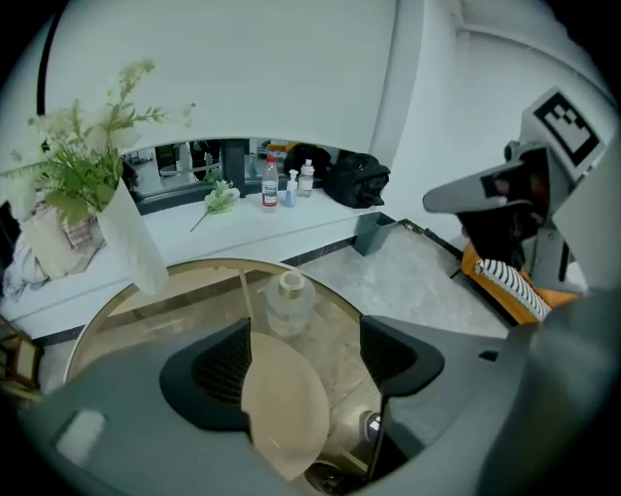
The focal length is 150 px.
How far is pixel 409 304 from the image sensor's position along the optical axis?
2.681 ft

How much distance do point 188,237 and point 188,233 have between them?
0.91 inches

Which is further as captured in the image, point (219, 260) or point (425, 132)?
point (425, 132)

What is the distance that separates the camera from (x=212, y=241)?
0.510 metres

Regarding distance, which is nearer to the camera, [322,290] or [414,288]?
[322,290]

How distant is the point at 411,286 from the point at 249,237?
1079 mm

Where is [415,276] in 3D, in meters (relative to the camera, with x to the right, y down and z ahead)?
(0.815, 0.225, 1.022)

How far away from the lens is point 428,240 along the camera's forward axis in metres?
1.542

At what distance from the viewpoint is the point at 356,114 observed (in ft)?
2.318

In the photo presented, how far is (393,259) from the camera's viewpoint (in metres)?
1.148

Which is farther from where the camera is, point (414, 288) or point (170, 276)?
point (414, 288)

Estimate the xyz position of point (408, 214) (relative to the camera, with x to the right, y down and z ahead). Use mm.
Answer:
(1201, -413, 1631)

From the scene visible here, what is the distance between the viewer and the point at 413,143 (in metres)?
0.868

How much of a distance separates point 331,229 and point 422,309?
784mm

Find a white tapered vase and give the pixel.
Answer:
(132, 249)

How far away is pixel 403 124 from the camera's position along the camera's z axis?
717mm

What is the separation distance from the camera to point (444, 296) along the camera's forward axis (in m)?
0.886

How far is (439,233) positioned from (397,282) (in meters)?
1.143

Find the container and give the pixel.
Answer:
(289, 301)
